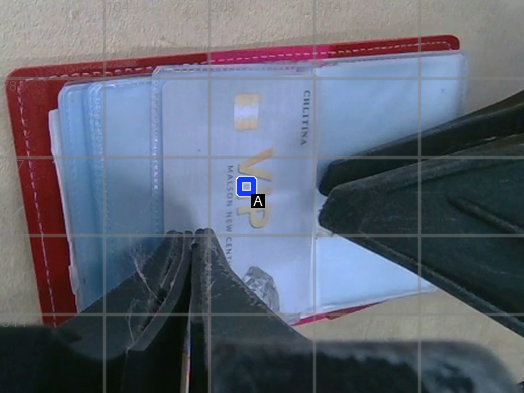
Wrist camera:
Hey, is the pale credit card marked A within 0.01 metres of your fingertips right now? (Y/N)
N

